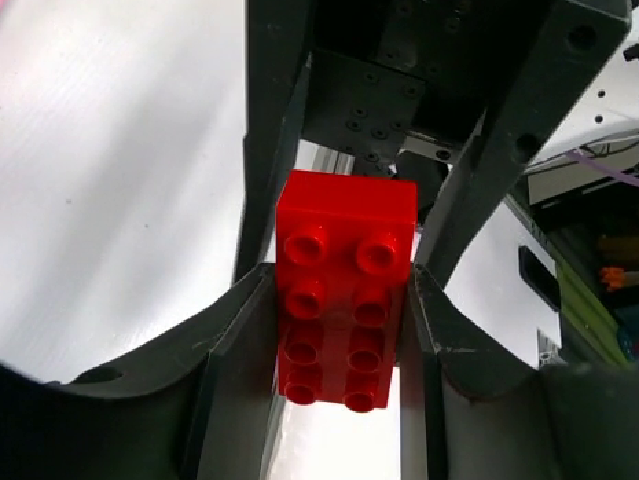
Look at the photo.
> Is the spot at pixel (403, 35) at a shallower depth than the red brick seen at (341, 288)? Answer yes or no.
No.
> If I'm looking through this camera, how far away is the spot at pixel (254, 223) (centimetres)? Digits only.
16.9
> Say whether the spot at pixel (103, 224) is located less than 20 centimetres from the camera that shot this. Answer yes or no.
No.
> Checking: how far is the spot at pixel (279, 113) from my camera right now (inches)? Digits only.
6.2
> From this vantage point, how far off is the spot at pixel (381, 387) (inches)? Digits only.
5.7
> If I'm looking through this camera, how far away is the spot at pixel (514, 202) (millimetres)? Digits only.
1055
